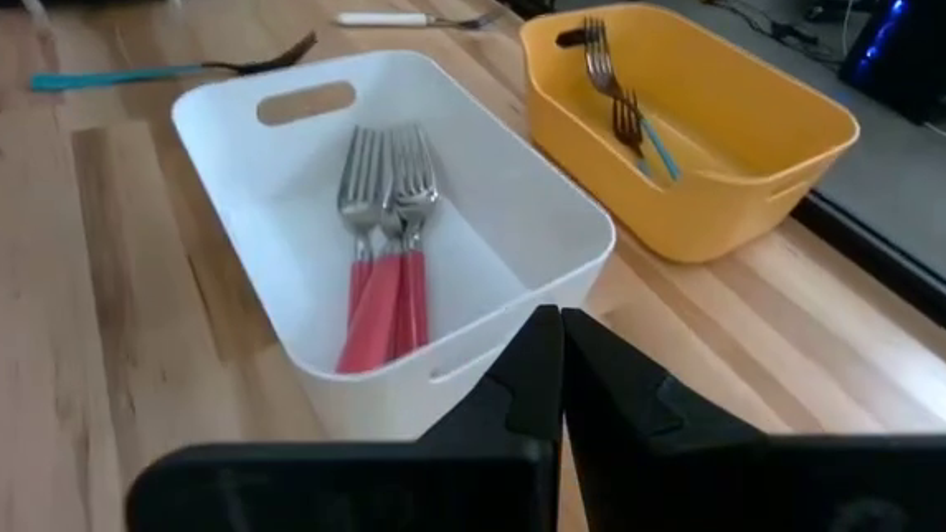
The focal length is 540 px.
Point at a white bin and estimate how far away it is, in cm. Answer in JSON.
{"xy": [517, 233], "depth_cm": 29.3}
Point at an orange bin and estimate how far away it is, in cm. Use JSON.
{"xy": [753, 129], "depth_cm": 38.3}
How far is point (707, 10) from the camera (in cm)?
307.3
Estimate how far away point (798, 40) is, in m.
2.91
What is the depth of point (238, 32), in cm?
48.2
